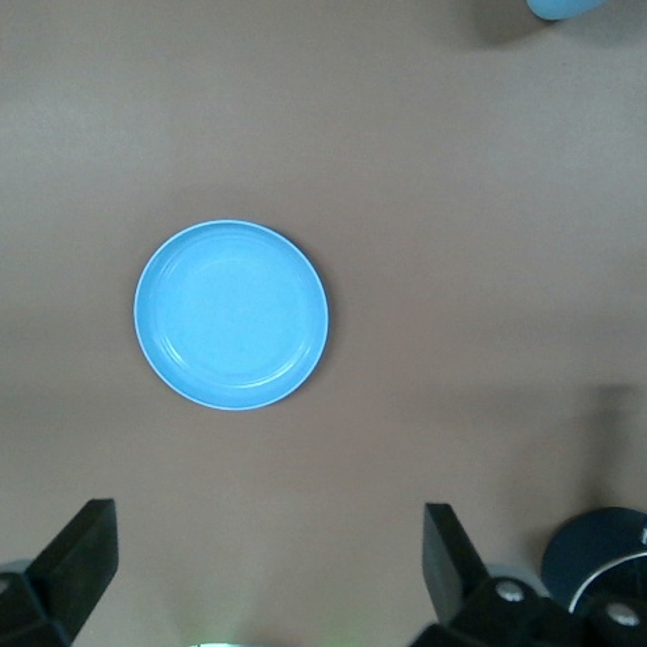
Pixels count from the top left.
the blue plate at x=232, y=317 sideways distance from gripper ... Left by 6.6 centimetres
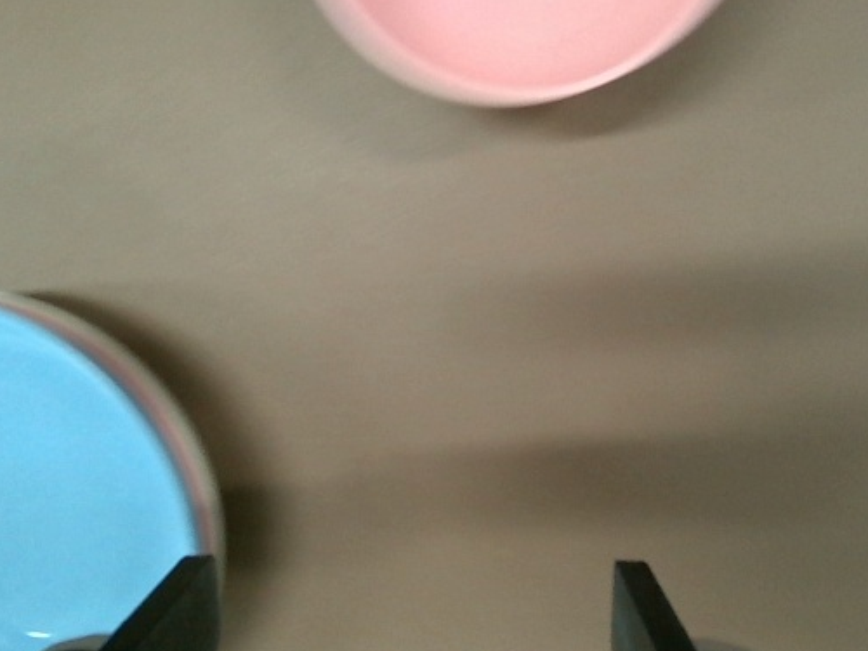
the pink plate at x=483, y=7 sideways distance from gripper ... Right by 1.8 centimetres
